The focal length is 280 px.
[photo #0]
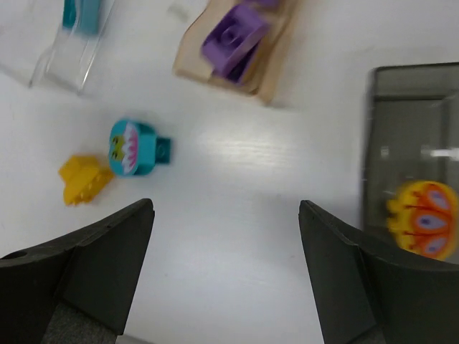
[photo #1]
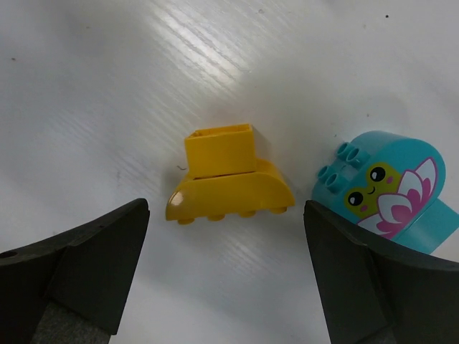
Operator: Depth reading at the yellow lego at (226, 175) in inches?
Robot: 5
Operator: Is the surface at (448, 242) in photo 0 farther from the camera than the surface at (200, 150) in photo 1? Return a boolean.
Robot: true
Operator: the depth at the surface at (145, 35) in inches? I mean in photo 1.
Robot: 6
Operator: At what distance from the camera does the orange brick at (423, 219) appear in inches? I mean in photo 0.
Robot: 8
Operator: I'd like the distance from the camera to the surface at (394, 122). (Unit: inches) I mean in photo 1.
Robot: 6
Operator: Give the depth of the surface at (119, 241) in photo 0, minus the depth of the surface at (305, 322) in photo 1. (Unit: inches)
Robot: -3
